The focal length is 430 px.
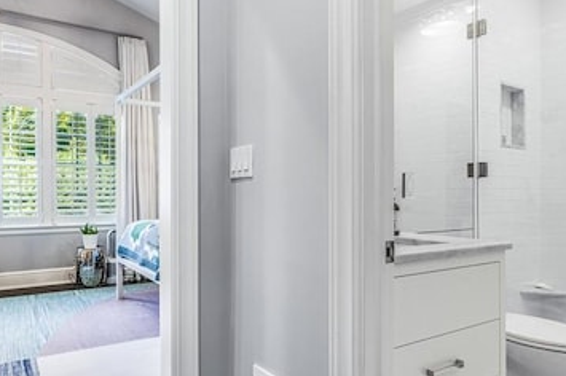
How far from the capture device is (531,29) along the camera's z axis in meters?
3.12

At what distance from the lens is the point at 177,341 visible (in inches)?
59.6

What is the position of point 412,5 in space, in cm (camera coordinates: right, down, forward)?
(75, -108, 264)

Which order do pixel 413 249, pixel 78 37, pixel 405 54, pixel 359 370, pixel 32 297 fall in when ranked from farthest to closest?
1. pixel 78 37
2. pixel 32 297
3. pixel 405 54
4. pixel 413 249
5. pixel 359 370

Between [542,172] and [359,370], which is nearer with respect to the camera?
[359,370]

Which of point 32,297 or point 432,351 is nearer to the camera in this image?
point 432,351

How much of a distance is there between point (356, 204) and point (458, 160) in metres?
1.96

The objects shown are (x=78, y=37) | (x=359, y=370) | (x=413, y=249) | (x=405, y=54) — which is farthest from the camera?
(x=78, y=37)

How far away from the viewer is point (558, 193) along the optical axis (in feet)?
10.1

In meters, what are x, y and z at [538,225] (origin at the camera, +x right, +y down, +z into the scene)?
(1.75, 0.26, 3.13)

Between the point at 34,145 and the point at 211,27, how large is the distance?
4.22 meters

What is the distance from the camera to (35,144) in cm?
491

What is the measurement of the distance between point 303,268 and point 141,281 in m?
4.36

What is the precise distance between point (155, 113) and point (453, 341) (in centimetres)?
470

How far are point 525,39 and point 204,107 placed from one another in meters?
2.54

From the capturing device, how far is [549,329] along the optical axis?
2.14m

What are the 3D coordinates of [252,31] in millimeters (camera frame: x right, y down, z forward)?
(-113, -552, 1528)

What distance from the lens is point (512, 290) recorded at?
2.95 m

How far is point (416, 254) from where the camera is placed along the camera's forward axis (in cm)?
141

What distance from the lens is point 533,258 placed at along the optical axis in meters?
3.09

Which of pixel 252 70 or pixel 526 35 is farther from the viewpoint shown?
pixel 526 35

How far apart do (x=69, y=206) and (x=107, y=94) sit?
58.5 inches

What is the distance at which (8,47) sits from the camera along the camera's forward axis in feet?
15.6
